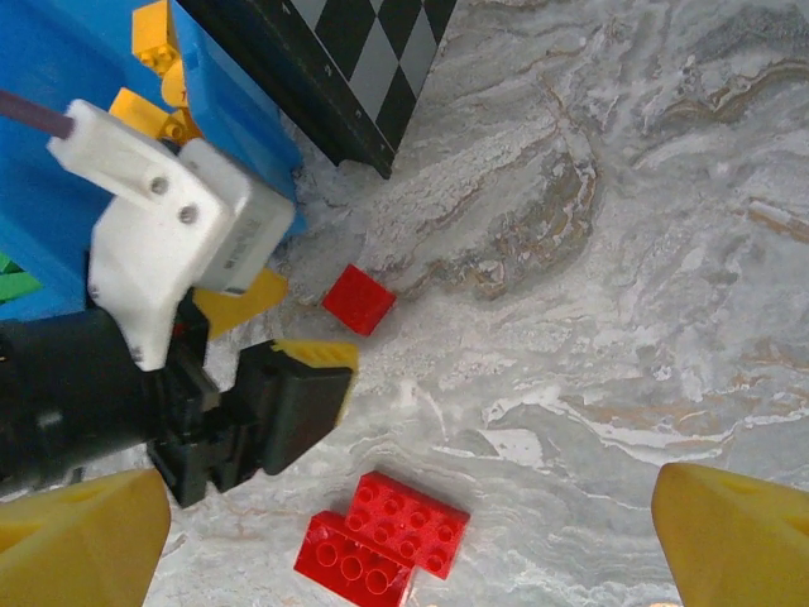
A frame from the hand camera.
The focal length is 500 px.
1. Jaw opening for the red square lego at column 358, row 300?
Maybe 3.5 cm.
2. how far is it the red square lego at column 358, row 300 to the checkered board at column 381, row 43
Roughly 14.4 cm in a straight line.
